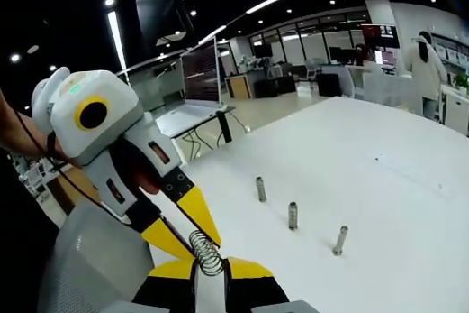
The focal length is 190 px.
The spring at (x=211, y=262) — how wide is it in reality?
Roughly 1.7 cm

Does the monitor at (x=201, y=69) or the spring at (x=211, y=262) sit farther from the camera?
The monitor

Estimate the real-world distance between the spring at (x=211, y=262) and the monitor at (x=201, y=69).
Roughly 67.6 cm

